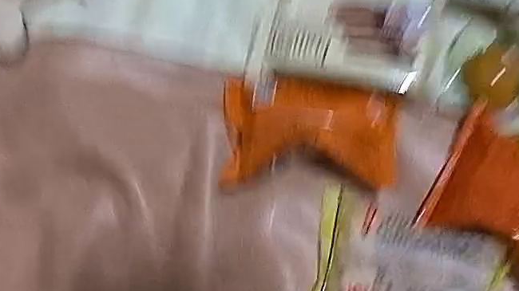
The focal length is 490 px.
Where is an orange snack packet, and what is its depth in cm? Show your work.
Position in the image: (349, 124)
Edges: (228, 131), (395, 133)
Size in pixels = √((395 - 228)² + (133 - 131)²) = 167 px
Real size ≈ 8.8 cm
Distance = focal length × real size / size in pixels = 490 × 8.8 / 167 = 25.8 cm
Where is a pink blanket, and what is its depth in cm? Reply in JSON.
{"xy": [57, 214], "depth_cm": 25.7}
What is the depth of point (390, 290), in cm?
24.6
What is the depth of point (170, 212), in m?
0.250
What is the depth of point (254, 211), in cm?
25.1
